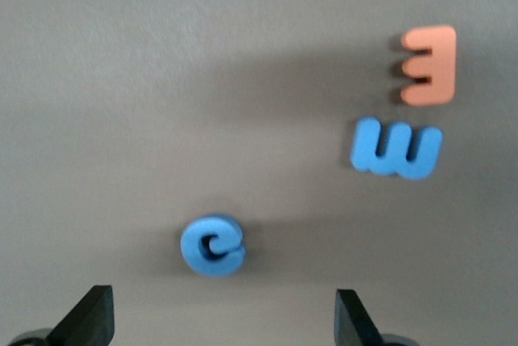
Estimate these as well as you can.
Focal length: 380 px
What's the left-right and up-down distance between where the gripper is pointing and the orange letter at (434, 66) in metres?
Right: 0.090 m, up: 0.104 m

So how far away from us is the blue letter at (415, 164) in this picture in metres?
Around 0.170 m

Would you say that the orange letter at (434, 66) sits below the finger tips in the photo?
No

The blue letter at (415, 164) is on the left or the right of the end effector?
Right

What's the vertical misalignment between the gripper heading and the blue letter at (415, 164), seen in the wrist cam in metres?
Up: 0.061 m

